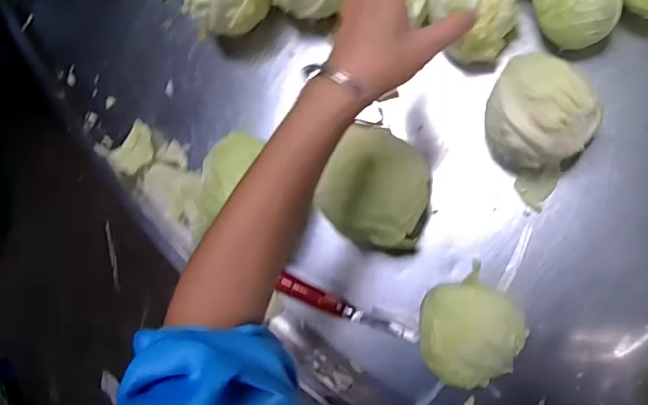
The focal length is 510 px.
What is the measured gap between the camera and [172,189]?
0.609 m

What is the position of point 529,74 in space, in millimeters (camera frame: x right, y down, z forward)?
(184, -114, 421)

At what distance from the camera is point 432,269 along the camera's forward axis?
53.1 centimetres

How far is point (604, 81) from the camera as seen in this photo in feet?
1.600

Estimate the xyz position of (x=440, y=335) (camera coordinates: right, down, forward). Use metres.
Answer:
(0.095, 0.119, 0.436)

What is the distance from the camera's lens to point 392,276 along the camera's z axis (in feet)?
1.793

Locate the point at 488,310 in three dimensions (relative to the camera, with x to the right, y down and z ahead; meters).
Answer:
(0.137, 0.098, 0.428)

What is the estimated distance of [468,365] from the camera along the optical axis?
431 mm

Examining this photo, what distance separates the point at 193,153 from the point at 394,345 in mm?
316

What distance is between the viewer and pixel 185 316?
318 millimetres

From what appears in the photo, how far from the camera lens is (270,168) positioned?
1.047 ft

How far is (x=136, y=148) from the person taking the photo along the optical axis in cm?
61.8

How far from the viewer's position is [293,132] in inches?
12.68
